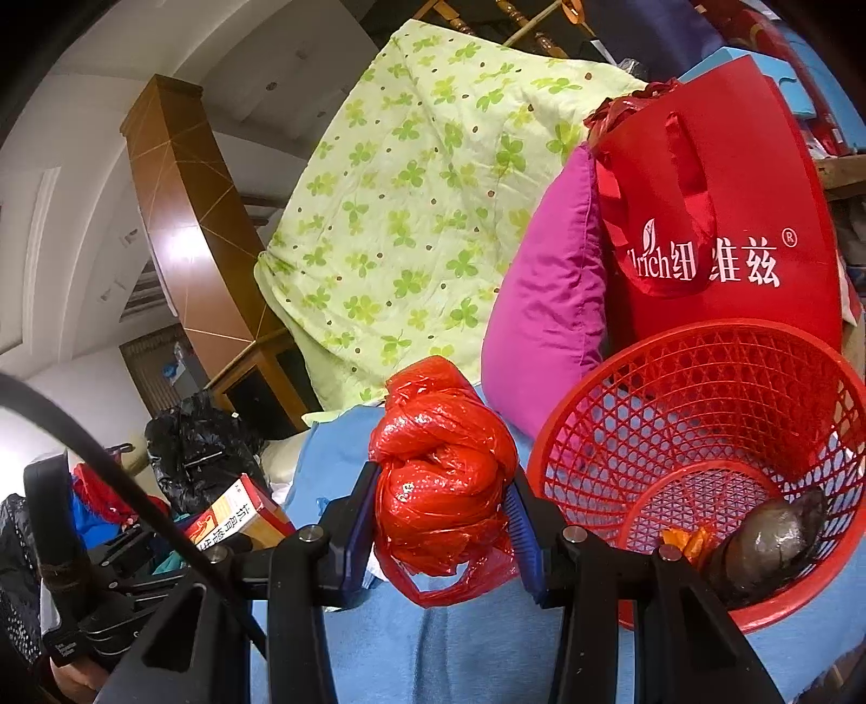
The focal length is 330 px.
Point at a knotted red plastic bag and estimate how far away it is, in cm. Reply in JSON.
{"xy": [441, 477], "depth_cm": 8.9}
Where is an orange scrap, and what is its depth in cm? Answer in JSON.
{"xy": [685, 542], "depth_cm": 18.4}
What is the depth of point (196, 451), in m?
0.896
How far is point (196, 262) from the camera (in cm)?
105.1
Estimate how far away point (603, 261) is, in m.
0.352
